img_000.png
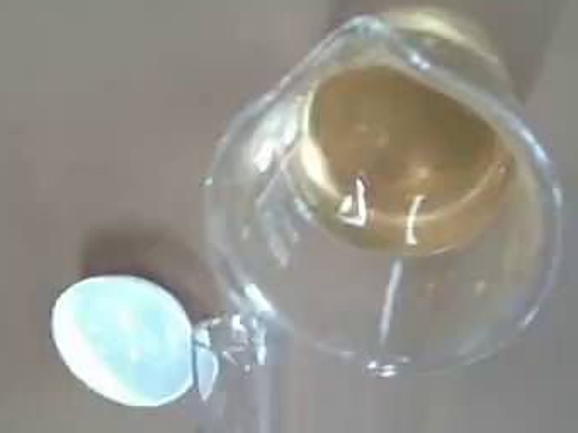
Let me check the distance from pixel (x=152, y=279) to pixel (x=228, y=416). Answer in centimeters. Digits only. 14.6
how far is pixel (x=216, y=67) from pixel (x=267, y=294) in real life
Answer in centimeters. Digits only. 10.6
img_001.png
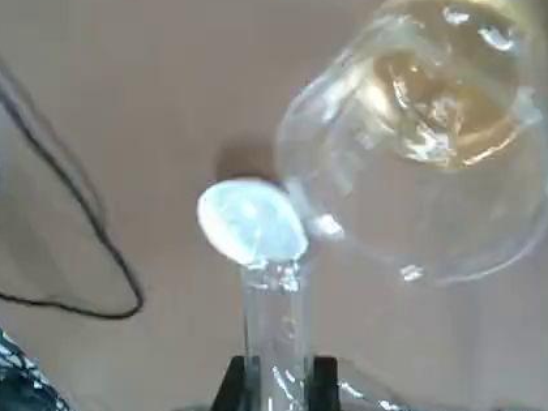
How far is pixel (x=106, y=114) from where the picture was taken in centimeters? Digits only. 32.0
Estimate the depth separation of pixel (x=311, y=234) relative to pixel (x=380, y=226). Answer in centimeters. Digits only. 14.4
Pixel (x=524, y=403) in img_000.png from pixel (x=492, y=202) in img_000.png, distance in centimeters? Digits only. 11.2
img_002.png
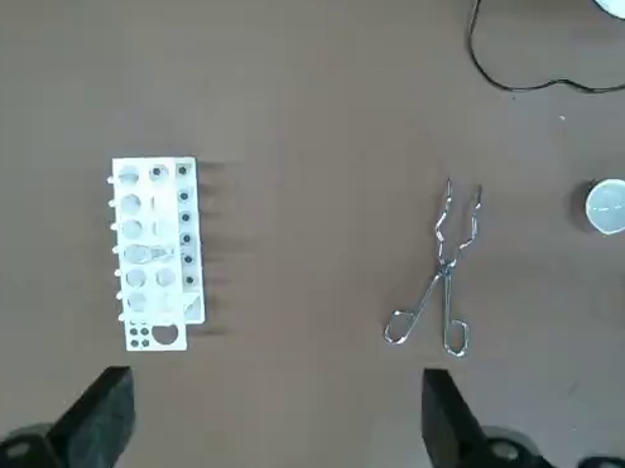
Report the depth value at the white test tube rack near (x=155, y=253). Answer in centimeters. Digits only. 55.7
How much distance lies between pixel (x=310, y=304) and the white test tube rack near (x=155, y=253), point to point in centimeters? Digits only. 21.3
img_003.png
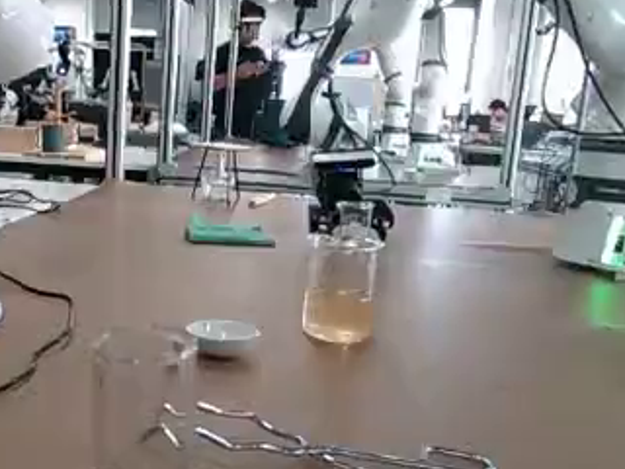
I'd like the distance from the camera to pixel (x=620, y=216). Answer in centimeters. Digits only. 126.3
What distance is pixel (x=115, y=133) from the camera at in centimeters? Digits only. 202.6
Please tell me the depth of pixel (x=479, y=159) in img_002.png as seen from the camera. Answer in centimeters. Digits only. 62.3
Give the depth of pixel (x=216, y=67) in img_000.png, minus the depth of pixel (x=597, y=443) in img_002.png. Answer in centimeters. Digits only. -44.2
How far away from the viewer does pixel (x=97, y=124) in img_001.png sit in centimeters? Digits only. 33.0
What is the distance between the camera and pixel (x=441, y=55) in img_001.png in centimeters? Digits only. 12.0
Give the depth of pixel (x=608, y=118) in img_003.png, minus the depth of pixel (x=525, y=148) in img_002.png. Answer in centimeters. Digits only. 65.2
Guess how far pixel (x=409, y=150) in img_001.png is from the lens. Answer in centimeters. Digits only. 19.8
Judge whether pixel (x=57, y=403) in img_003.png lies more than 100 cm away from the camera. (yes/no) No
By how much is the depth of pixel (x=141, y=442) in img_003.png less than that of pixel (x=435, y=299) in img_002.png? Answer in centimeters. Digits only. 51.3
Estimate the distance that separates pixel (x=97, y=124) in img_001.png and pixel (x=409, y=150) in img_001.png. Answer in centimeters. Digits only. 21.3
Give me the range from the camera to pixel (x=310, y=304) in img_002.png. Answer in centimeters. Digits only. 65.6
